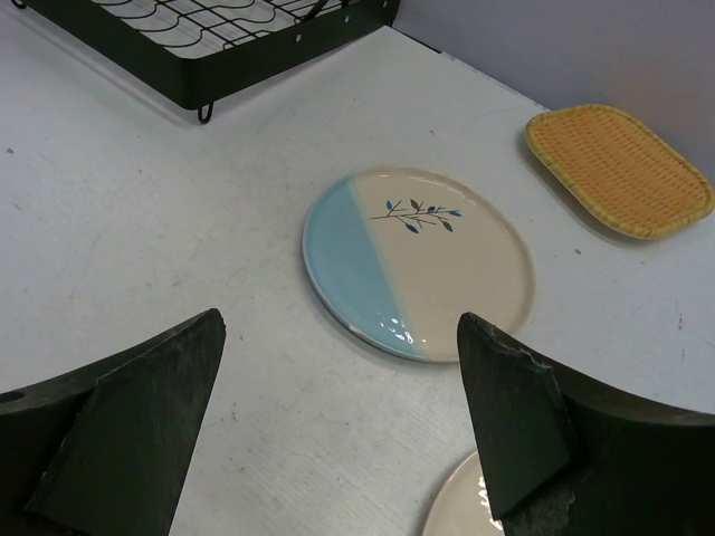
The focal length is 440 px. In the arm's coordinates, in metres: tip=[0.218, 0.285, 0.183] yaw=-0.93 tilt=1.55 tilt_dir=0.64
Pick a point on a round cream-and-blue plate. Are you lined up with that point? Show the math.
Round cream-and-blue plate: pixel (408, 251)
Spot straight below the gripper: (302, 456)
Gap right in the picture ≈ 0.077 m
Gap up in the picture ≈ 0.172 m
Picture right, in the arm's axes = (cos(yaw), sin(yaw)) = (cos(-0.93), sin(-0.93)) = (0.598, -0.802)
Picture up, in the arm's axes = (-sin(yaw), cos(yaw)) = (0.802, 0.598)
Move = gap right · picture right + gap up · picture up = 0.077 · (0.598, -0.802) + 0.172 · (0.802, 0.598) = (0.184, 0.041) m
New position = tip + move = (0.218, 0.285) + (0.184, 0.041) = (0.402, 0.326) m
Length of the move = √(0.184² + 0.041²) = 0.189 m
Lined up (within 0.02 m)? 0.189 ≥ 0.02, so no
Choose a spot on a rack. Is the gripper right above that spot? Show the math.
Rack: pixel (266, 39)
Spot straight below the gripper: (302, 456)
Gap right in the picture ≈ -0.075 m
Gap up in the picture ≈ 0.375 m
Picture right, in the arm's axes = (cos(yaw), sin(yaw)) = (cos(-0.93), sin(-0.93)) = (0.598, -0.802)
Picture up, in the arm's axes = (-sin(yaw), cos(yaw)) = (0.802, 0.598)
Move = gap right · picture right + gap up · picture up = -0.075 · (0.598, -0.802) + 0.375 · (0.802, 0.598) = (0.256, 0.284) m
New position = tip + move = (0.218, 0.285) + (0.256, 0.284) = (0.474, 0.569) m
Length of the move = √(0.256² + 0.284²) = 0.382 m
Lined up (within 0.02 m)? 0.382 ≥ 0.02, so no
